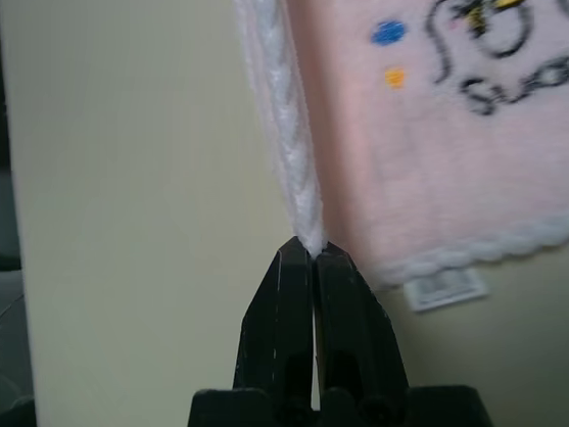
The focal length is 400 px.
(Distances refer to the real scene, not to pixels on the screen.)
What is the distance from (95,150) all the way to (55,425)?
118mm

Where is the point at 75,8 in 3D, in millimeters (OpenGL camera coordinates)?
(-93, 91, -175)

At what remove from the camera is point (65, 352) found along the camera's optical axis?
164 mm

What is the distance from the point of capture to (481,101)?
0.140m

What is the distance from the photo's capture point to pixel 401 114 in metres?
0.144

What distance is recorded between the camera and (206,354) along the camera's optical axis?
152 mm

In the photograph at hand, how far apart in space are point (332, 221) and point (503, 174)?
0.059 metres

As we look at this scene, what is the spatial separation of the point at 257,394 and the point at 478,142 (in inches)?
4.56

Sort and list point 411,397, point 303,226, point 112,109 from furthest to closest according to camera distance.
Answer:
1. point 112,109
2. point 303,226
3. point 411,397

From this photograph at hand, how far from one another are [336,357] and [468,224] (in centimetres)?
8.1

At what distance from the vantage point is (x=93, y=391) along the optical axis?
0.161m

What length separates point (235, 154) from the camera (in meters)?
0.156

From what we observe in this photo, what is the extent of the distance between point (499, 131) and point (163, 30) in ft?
0.441

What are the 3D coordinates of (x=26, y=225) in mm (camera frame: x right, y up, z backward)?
(-115, -5, -173)

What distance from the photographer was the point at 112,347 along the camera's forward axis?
0.526ft

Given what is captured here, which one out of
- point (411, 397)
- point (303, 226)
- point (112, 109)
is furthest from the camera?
point (112, 109)

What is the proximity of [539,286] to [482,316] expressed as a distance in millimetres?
20

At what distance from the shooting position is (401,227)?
142 mm

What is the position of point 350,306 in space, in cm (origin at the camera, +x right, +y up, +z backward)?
(1.5, -2.1, -9.1)

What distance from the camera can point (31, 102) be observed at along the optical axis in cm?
17.6

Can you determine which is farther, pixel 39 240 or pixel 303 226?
pixel 39 240

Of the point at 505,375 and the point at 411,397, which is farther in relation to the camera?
the point at 505,375
